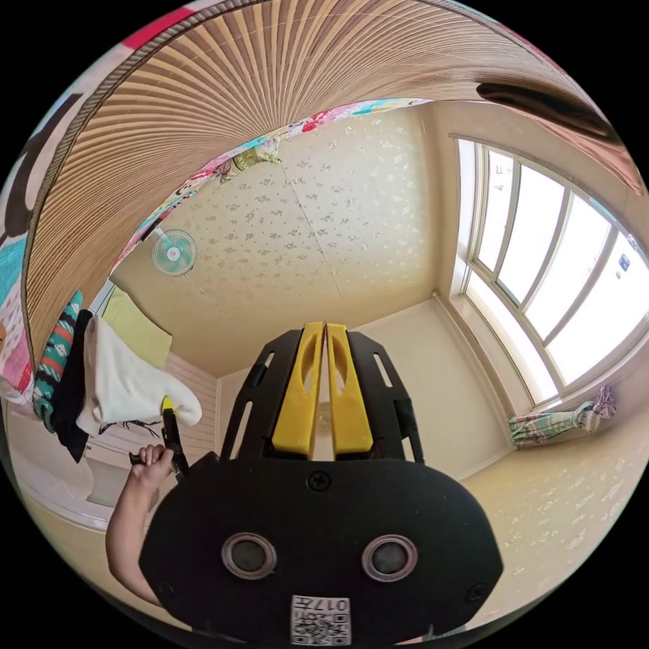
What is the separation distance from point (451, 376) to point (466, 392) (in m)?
0.259

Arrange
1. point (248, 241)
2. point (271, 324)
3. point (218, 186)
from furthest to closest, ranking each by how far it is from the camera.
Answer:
point (271, 324)
point (248, 241)
point (218, 186)

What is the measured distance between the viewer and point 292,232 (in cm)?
161.4

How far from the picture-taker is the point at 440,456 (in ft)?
5.019

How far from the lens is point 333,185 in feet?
4.447

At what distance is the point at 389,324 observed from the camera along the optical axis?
104.89 inches

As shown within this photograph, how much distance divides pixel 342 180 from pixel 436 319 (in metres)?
2.091

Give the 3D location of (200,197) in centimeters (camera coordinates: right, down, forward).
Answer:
(-96.4, -99.0, 117.1)

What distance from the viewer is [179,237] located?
115.5 centimetres

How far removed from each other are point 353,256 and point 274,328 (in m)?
1.318

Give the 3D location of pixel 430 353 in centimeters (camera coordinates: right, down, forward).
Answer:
(131.5, 35.3, 221.5)

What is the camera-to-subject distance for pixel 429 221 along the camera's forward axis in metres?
1.730

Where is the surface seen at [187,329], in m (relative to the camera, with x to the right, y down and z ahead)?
(-1.759, 0.058, 2.183)

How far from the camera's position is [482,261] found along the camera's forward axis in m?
1.755

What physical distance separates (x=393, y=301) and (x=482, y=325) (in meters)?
1.243

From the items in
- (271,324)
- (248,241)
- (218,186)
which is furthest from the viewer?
(271,324)

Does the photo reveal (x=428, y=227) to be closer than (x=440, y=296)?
Yes

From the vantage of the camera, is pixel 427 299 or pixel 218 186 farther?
pixel 427 299

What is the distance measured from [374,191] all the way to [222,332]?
7.633 ft

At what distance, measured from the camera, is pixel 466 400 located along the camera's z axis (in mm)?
1751

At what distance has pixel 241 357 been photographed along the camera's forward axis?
283.9 cm

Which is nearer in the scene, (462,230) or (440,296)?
(462,230)

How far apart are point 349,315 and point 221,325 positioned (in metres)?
1.658
